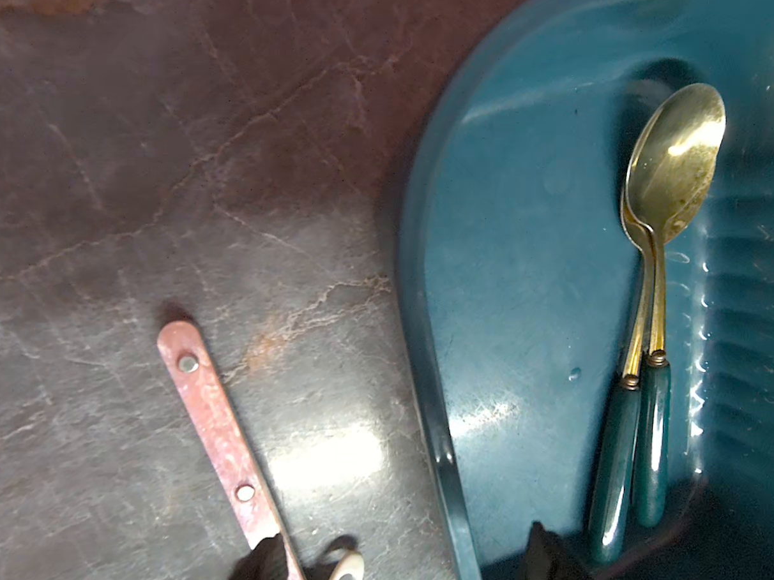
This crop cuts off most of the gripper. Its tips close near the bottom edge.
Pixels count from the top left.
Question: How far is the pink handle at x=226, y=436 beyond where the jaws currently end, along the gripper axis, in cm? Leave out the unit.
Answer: 4.4

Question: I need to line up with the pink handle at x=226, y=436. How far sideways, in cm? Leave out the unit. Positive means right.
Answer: -5.8

